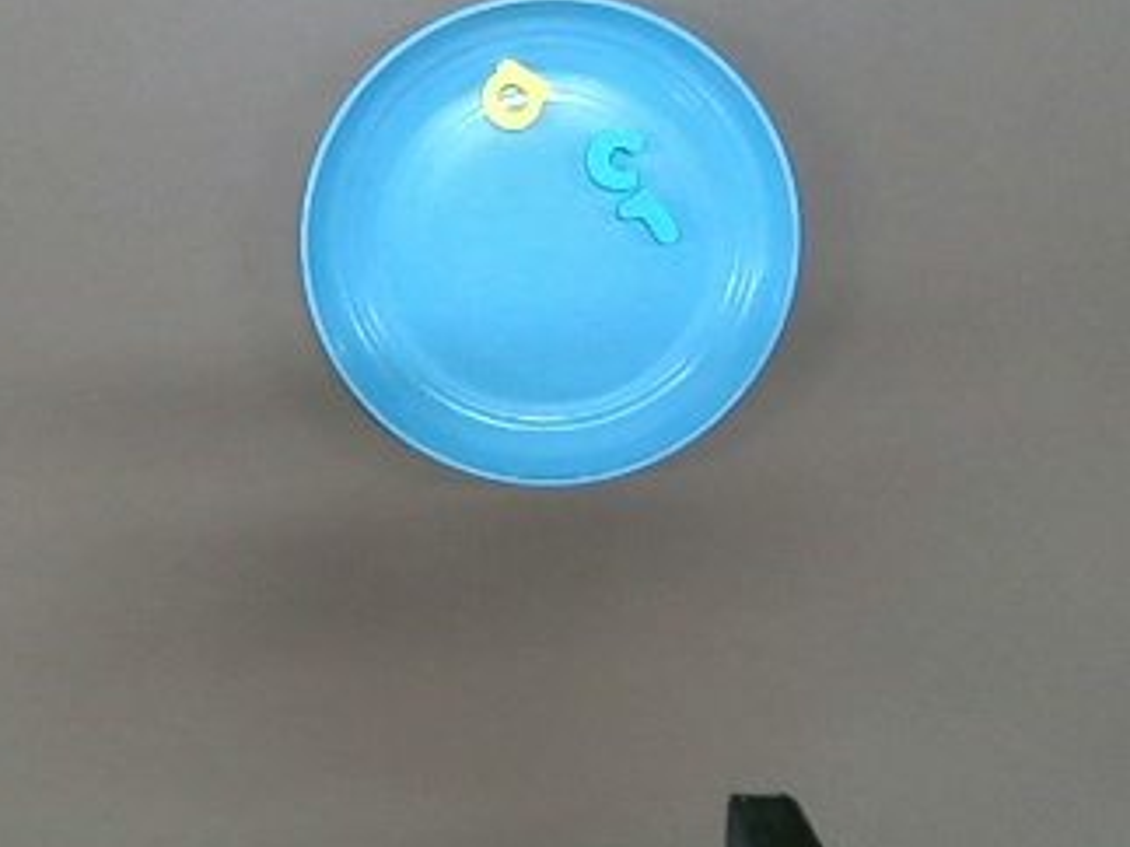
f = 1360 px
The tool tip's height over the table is 411 mm.
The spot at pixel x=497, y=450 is 19 mm above the table.
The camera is 561 mm above the table.
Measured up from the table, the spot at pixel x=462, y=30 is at 17 mm.
